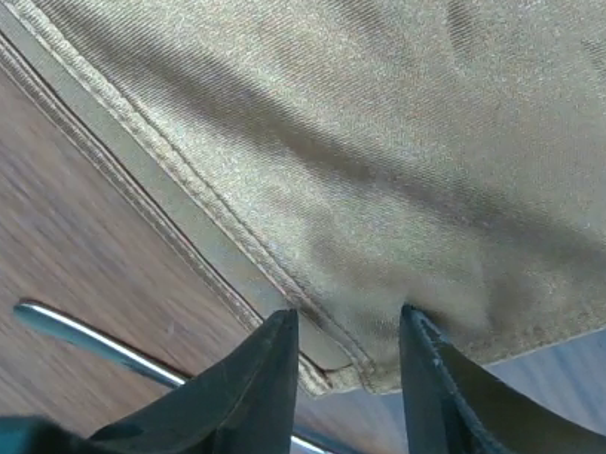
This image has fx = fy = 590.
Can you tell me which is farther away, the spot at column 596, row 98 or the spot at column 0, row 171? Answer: The spot at column 0, row 171
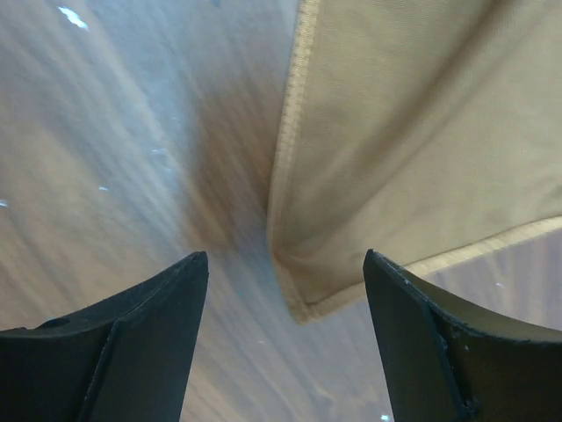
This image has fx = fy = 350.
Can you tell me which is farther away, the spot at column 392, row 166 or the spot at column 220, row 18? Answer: The spot at column 392, row 166
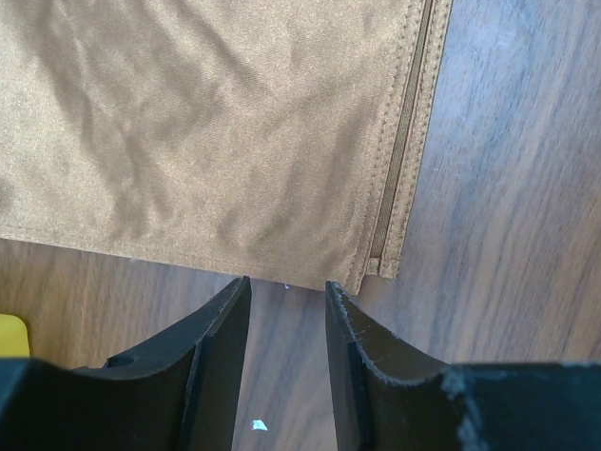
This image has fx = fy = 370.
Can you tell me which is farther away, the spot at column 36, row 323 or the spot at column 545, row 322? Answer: The spot at column 36, row 323
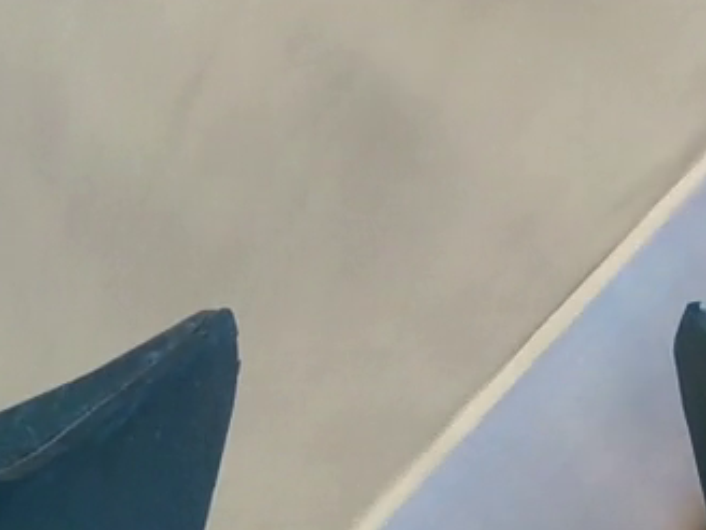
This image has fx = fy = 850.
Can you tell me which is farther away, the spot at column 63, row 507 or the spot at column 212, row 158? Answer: The spot at column 212, row 158
